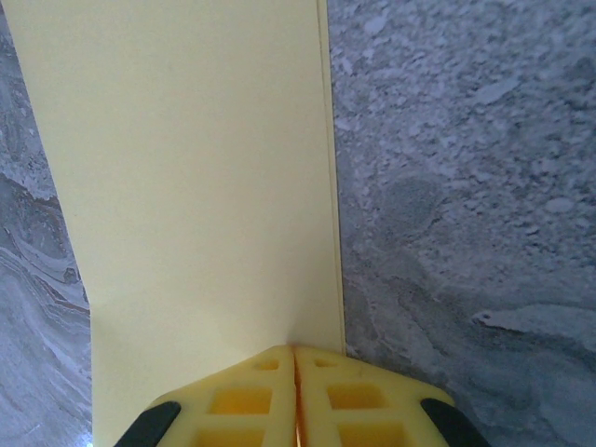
How far does the camera sit from the paper sheet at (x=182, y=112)?
Answer:
Estimated at 8.4 cm.
To aim at the paper sheet, where should the TCP go, across and up or down?
Answer:
Translate 2.8 cm to the left and 5.9 cm up.
